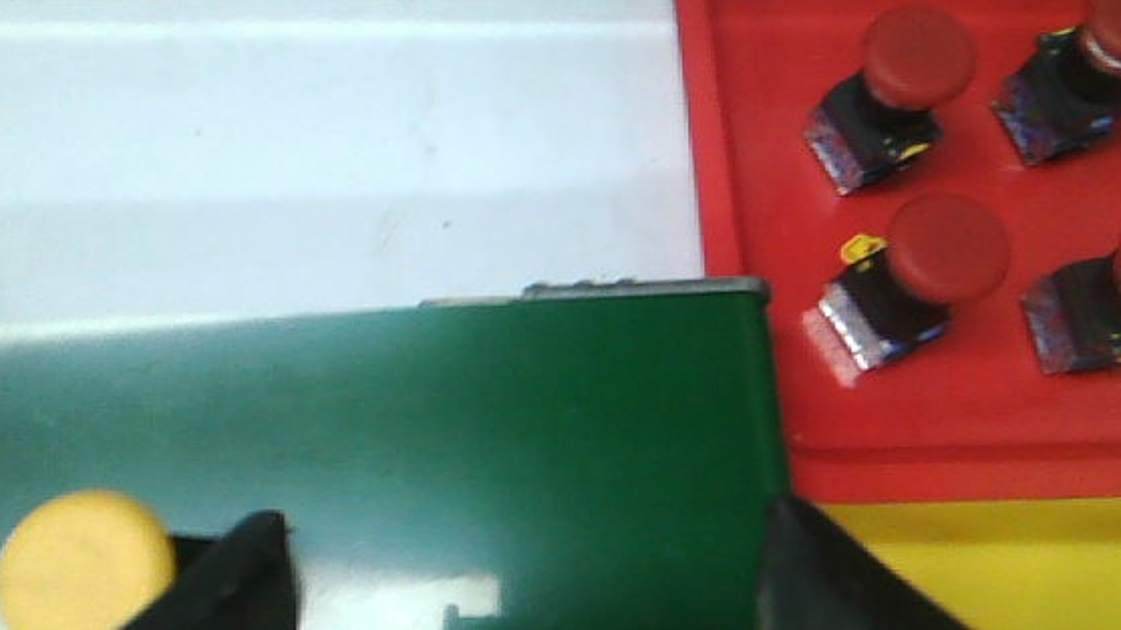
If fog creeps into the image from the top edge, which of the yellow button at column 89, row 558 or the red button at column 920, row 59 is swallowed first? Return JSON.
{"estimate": "the red button"}

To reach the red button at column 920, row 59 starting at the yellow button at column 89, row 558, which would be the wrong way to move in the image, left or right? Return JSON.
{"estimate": "left"}

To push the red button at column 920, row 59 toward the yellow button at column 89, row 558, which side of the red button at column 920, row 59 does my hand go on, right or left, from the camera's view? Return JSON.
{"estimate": "right"}

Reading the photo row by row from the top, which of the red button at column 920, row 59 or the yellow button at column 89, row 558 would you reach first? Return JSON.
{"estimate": "the red button"}

